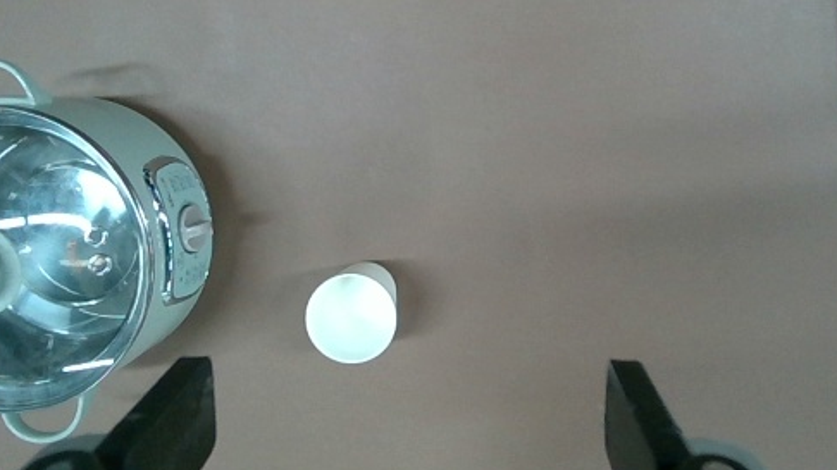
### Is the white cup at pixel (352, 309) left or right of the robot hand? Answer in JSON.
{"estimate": "left"}

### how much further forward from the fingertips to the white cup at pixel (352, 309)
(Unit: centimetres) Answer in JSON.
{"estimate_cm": 38.4}

